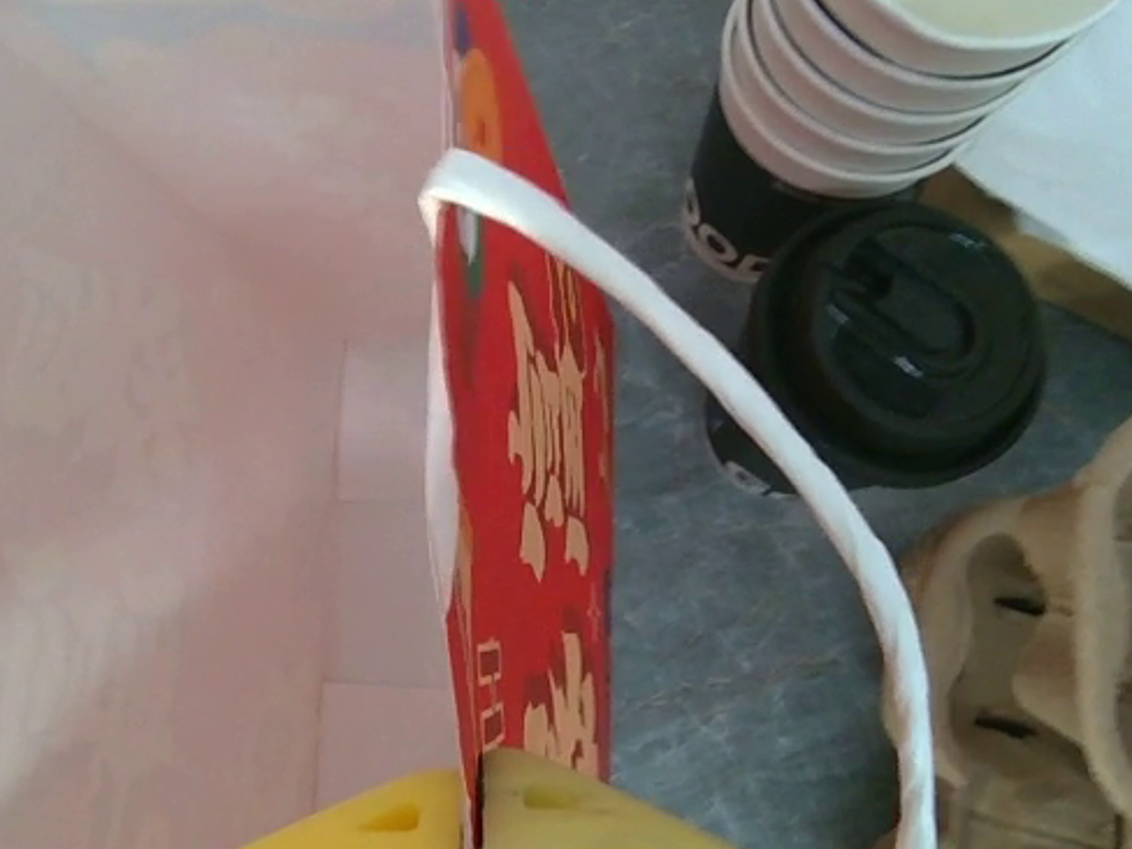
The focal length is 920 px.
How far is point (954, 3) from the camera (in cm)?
22.1
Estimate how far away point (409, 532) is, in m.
0.364
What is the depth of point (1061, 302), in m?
0.390
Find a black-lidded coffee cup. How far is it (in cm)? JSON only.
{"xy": [891, 351], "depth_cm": 25.5}
